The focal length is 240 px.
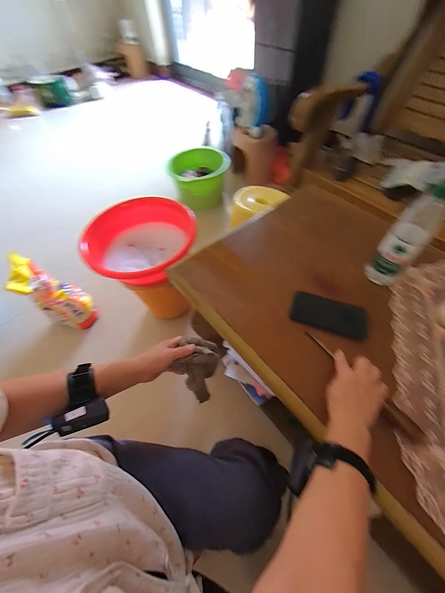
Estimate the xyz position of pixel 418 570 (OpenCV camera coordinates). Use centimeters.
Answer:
(52.4, 73.5, 56.5)

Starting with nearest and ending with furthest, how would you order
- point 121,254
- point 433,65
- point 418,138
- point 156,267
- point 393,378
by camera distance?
point 393,378, point 156,267, point 121,254, point 433,65, point 418,138

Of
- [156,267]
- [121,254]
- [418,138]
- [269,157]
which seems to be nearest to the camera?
[156,267]

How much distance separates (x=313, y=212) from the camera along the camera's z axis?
72.5cm

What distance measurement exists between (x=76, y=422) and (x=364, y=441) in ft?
1.383

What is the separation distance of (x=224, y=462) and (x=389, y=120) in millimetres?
1845

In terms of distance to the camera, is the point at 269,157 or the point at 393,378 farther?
the point at 269,157

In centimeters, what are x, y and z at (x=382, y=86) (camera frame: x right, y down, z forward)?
(84.4, -109.8, 128.9)

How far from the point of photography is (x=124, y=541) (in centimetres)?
23.8

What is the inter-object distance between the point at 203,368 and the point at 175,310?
0.668 m

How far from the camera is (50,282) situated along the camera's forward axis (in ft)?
3.208

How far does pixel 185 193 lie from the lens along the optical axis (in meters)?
1.454

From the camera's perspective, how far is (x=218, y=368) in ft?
3.386

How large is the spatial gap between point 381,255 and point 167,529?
623 millimetres

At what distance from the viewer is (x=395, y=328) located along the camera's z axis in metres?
0.483

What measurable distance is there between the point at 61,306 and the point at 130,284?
428 millimetres

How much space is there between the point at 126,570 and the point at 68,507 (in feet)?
0.334

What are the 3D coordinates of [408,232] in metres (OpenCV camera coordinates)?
(0.366, -0.123, 0.462)

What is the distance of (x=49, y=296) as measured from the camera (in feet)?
3.155

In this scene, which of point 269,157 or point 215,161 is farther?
point 269,157

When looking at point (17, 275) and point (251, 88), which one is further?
point (251, 88)

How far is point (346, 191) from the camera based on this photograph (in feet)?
3.643

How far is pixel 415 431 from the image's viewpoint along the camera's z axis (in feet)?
1.178
